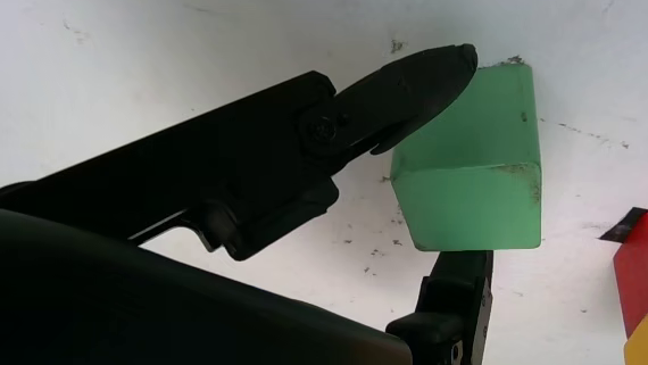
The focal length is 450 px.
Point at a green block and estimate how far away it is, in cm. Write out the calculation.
Position in the image: (466, 173)
Endpoints: (393, 160), (539, 155)
Apparent size = sqrt((539 - 393)^2 + (160 - 155)^2) = 146 px
Real size: about 4.6 cm
Distance from the camera = focal length * real size / apparent size = 450 * 4.6 / 146 = 14.2 cm
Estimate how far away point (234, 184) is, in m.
0.080
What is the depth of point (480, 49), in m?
0.155
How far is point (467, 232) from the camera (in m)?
0.164
